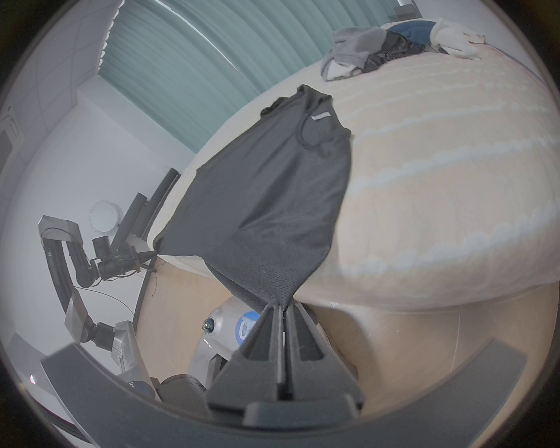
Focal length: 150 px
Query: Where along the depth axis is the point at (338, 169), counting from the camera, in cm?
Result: Somewhere near 14.3 centimeters.
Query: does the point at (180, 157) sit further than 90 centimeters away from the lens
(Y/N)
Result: Y
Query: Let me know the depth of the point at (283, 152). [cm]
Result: The camera is 21.5 centimeters from the point at (283, 152).
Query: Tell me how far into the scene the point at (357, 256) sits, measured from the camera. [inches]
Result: Estimated at 4.5 inches.
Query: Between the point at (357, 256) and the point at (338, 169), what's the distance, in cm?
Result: Just about 8.7 centimeters.
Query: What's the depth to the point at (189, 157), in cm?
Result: Roughly 226.4 centimeters from the viewpoint.
